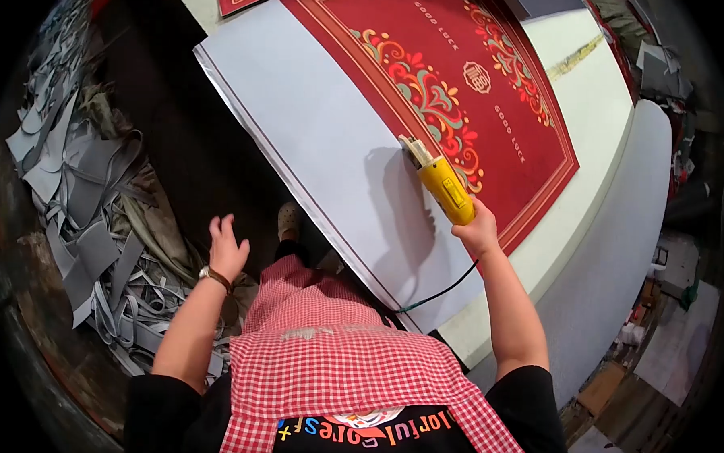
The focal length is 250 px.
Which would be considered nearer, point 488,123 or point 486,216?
point 486,216

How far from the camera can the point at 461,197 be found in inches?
16.54

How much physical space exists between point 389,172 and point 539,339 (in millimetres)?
414

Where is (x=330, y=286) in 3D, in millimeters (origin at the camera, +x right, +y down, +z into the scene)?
(-84, 158, 647)

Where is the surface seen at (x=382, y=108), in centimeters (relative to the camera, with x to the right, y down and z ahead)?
(4.2, -24.1, 46.8)

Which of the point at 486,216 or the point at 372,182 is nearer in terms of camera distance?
the point at 486,216

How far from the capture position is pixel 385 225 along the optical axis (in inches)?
20.07

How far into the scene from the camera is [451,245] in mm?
545

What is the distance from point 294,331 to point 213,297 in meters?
0.157

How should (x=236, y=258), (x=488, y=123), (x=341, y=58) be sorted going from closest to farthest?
(x=236, y=258) → (x=341, y=58) → (x=488, y=123)

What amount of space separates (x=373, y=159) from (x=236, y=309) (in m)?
1.120

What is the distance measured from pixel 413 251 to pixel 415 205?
9.9 centimetres

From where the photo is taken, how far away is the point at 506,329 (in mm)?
309

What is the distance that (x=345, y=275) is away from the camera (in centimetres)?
82.5

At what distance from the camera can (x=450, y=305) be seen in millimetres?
597

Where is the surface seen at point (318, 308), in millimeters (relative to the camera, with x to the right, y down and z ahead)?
(-85, 160, 460)

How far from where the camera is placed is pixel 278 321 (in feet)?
1.407

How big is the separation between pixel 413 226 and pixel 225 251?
1.234 ft

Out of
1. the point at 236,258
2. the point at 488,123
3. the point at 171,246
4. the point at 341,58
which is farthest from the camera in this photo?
the point at 171,246

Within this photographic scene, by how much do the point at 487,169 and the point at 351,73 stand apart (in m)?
0.385

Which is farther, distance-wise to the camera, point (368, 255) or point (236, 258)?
point (368, 255)

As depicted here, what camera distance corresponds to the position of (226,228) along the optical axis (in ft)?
1.371

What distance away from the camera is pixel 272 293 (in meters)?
0.585
